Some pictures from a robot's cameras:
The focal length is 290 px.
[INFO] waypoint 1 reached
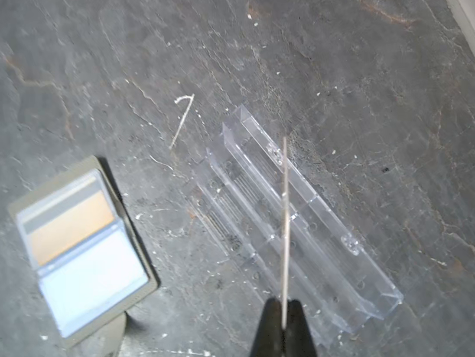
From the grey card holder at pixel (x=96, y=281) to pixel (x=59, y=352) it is 72 mm.
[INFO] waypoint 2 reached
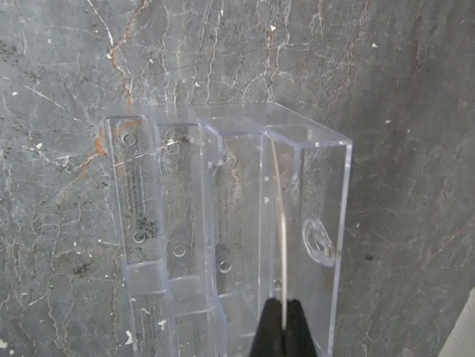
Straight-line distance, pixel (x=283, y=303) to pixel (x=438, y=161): 227 mm.
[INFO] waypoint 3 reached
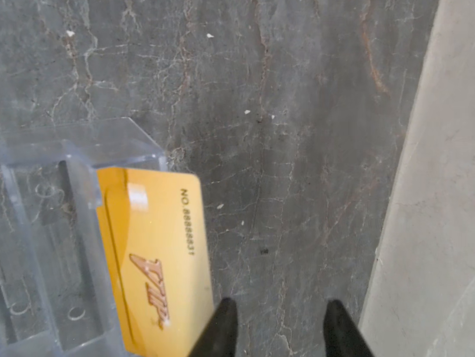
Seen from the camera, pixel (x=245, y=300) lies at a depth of 272 mm.
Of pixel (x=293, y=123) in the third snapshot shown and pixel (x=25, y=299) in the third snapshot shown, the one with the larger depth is pixel (x=293, y=123) in the third snapshot shown.
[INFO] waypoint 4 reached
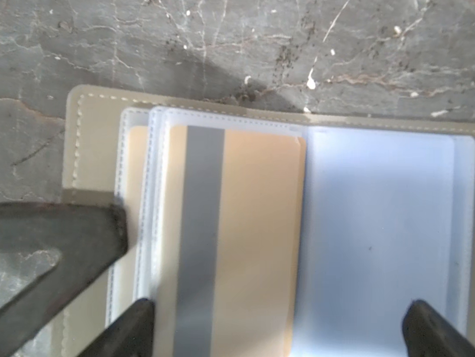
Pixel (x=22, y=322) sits 90 mm from the camera.
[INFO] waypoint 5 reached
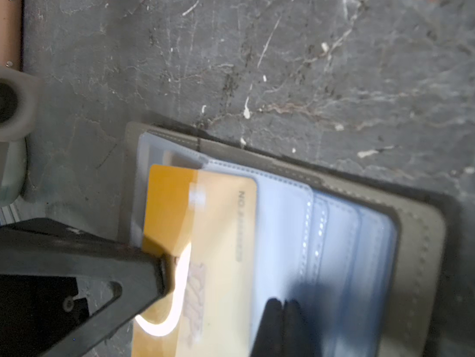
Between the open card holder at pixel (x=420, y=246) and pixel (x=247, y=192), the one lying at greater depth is pixel (x=247, y=192).
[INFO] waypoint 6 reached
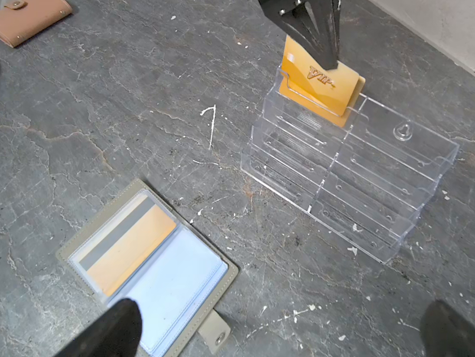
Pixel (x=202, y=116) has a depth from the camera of 413 mm.
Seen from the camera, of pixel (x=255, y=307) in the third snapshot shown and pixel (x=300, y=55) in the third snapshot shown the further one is pixel (x=255, y=307) in the third snapshot shown.
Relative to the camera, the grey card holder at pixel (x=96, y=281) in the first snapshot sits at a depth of 343 mm.
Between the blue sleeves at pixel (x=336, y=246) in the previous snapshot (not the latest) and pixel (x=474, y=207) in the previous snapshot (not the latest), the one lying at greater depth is the blue sleeves at pixel (x=336, y=246) in the previous snapshot (not the latest).
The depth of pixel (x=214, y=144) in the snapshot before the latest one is 132 mm.
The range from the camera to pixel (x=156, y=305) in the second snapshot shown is 229 mm.
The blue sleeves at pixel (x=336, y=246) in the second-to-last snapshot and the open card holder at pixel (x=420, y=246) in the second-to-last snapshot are 24 mm apart.
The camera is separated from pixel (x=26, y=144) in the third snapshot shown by 176 mm.
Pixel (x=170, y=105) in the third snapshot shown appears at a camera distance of 198 mm.
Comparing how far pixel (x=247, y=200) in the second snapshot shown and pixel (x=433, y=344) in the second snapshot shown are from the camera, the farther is pixel (x=433, y=344) in the second snapshot shown.
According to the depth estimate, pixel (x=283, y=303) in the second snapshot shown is 93 mm from the camera.
